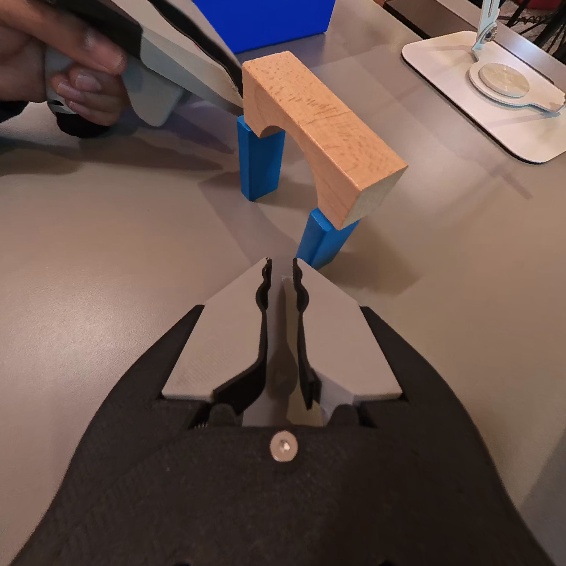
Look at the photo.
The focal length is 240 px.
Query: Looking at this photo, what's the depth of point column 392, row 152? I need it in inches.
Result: Approximately 4.0 in
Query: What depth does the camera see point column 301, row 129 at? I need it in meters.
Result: Approximately 0.104 m
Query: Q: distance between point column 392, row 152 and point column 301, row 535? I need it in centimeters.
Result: Approximately 12.4 cm
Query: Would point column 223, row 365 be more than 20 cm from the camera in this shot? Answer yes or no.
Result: No
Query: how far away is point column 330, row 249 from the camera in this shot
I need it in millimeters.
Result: Approximately 151 mm
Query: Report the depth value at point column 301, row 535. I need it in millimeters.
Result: Approximately 39 mm
